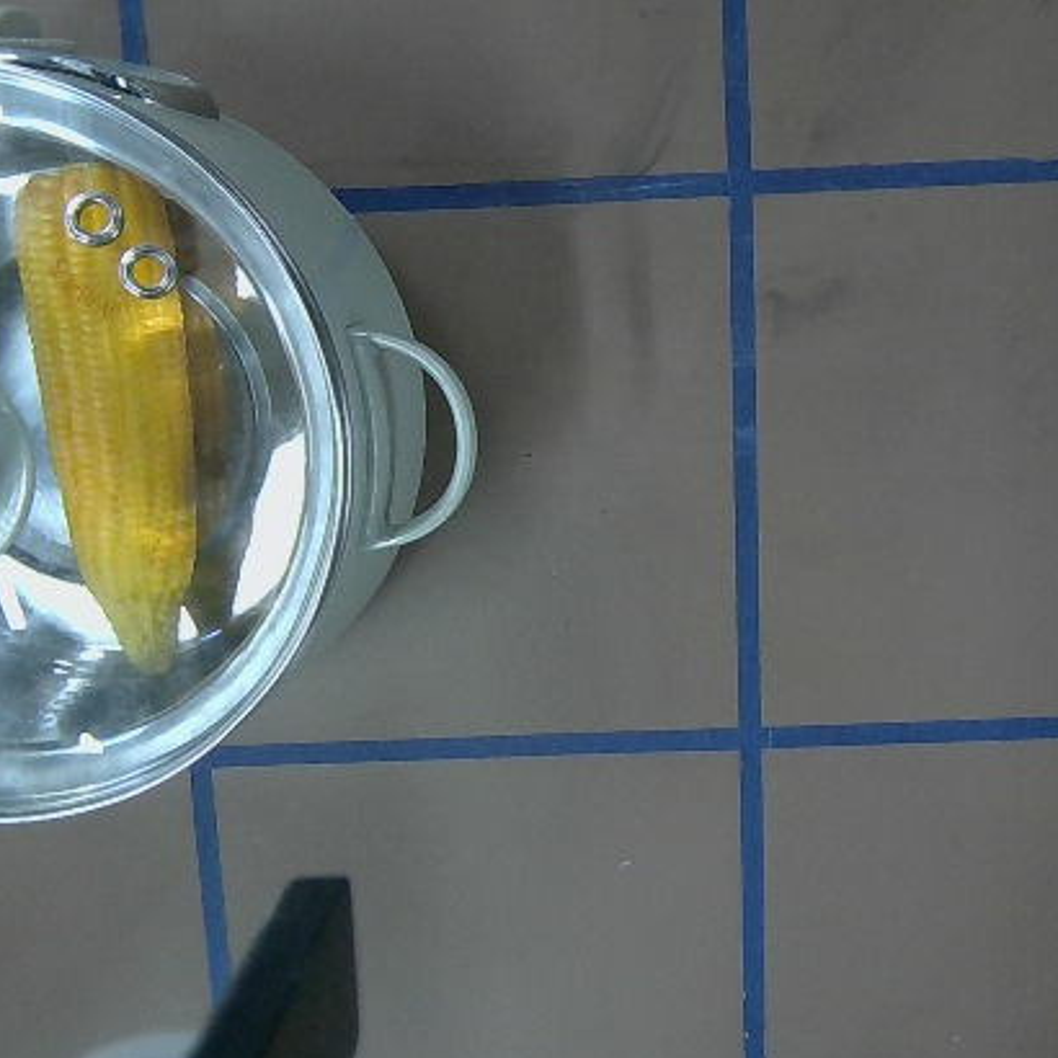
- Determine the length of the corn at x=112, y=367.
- around 177 mm
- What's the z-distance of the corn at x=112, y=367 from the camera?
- I'd say 408 mm.
